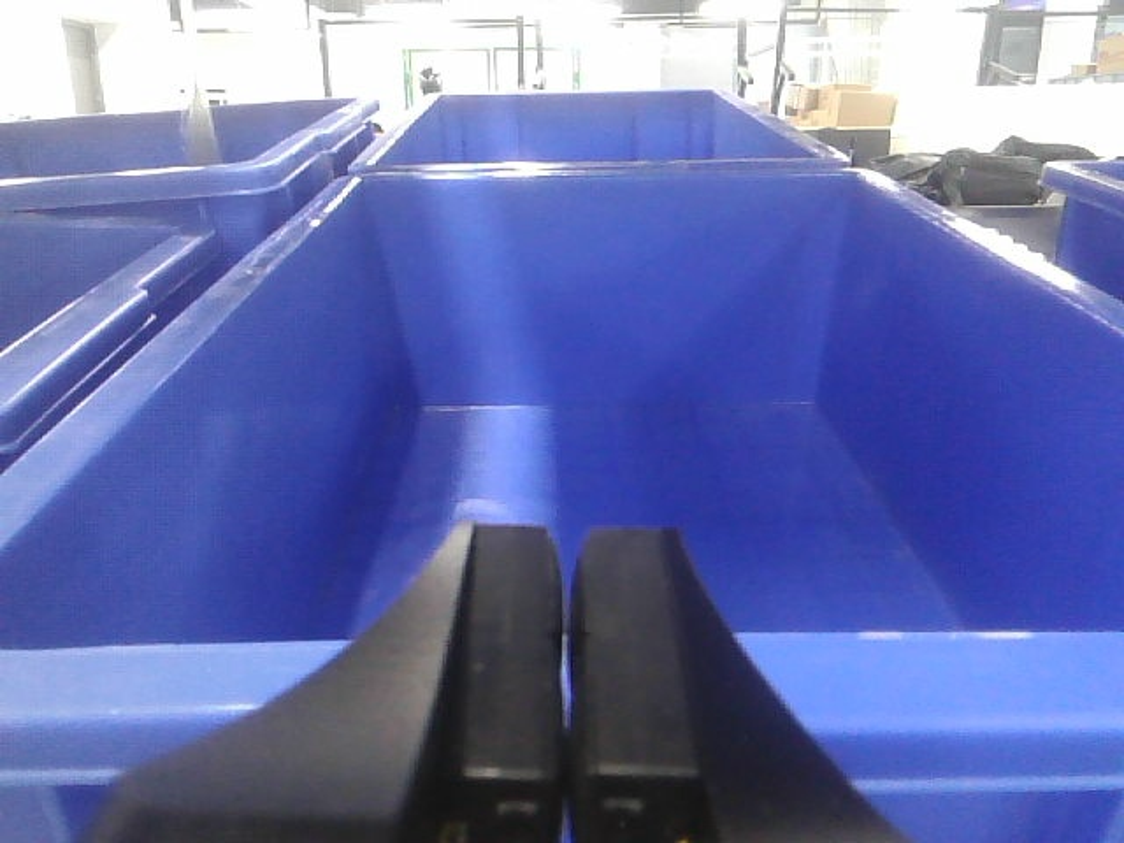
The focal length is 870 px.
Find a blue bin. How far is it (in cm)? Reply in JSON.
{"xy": [650, 127], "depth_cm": 98.5}
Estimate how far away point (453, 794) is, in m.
0.075
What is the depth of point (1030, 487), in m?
0.354
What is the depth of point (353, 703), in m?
0.074
